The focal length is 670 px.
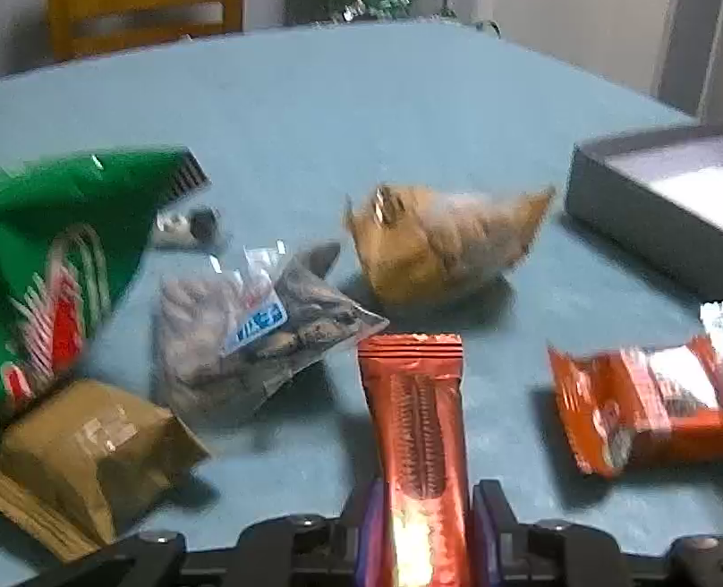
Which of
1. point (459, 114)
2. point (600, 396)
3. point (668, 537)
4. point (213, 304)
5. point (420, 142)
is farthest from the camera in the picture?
point (459, 114)

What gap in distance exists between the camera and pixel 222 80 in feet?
1.722

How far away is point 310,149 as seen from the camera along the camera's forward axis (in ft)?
1.338

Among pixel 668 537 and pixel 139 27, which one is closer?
pixel 668 537

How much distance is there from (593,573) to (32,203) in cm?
16.7

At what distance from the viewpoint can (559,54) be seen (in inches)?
87.33

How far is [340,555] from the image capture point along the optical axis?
10.2 cm

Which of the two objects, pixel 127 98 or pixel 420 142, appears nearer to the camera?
pixel 420 142

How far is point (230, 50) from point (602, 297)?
47.4 centimetres

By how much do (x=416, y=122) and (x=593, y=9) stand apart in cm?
211.6

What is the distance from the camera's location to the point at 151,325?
257mm

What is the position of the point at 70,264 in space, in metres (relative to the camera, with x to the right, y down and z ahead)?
(-0.085, -0.009, 0.181)

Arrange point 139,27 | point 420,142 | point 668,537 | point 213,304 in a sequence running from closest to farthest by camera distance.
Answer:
point 668,537, point 213,304, point 420,142, point 139,27

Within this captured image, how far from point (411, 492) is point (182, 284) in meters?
0.137

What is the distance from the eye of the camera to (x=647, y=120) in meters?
0.508

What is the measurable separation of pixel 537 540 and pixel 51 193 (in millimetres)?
155

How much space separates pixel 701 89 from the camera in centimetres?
248.5

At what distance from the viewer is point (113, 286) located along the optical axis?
0.634 feet

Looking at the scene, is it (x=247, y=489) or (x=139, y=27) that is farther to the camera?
(x=139, y=27)

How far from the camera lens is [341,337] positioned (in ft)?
0.700

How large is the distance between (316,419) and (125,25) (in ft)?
4.571

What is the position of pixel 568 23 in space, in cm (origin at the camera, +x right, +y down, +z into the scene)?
(72.0, -97.6, 215.6)

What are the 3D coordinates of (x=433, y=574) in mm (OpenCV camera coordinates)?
(14, 58, 128)
